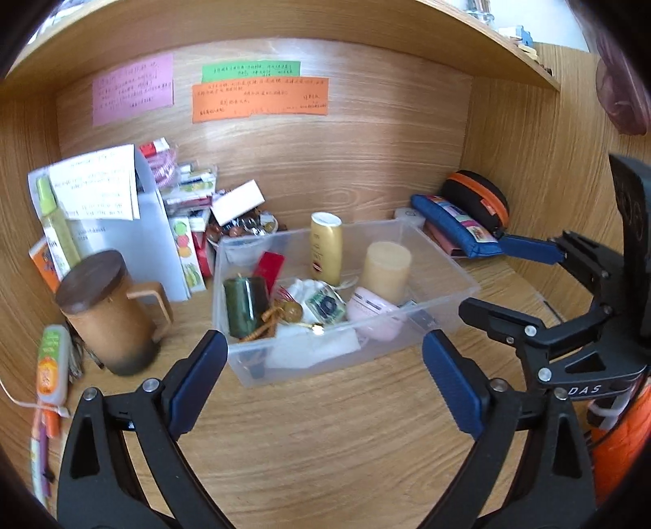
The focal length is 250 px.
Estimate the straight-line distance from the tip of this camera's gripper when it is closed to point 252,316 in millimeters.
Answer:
94

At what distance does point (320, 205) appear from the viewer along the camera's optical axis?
443mm

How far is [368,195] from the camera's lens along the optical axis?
464 millimetres

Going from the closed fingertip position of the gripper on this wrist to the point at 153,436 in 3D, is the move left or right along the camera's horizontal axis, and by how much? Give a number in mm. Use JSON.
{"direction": "left", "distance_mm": 44}

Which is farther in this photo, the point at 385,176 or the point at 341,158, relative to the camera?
the point at 385,176

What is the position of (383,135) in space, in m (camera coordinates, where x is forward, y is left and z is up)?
(0.403, -0.106, 0.230)

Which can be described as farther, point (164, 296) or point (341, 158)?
point (341, 158)

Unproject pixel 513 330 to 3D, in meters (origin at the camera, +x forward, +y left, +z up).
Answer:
(0.100, -0.098, -0.035)

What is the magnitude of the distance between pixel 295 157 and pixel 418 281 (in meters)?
0.27

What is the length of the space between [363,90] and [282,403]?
1.488 ft

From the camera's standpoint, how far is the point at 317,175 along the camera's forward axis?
41.0cm

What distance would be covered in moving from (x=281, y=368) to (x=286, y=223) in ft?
0.94

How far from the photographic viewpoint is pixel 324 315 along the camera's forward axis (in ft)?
0.78

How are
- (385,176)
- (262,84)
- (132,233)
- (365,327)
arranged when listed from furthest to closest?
(385,176), (262,84), (132,233), (365,327)

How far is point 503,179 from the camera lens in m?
0.38

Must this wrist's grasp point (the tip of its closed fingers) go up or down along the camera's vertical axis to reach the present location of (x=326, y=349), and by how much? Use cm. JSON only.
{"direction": "down", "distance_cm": 3.9}

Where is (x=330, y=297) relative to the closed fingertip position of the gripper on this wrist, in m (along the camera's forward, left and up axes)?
(0.121, -0.005, 0.000)

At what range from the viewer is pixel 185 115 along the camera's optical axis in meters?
0.28

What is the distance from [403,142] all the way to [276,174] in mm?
246

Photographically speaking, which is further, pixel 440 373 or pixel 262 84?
pixel 262 84

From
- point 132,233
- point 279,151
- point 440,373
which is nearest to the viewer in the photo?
point 440,373

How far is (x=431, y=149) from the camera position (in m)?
0.44

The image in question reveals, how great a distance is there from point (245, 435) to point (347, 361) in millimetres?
122

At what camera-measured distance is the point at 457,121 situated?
16.39 inches

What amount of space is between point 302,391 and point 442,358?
0.17 metres

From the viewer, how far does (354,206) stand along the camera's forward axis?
0.47 m

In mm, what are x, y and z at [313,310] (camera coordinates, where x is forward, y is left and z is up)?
(236, 11, -45)
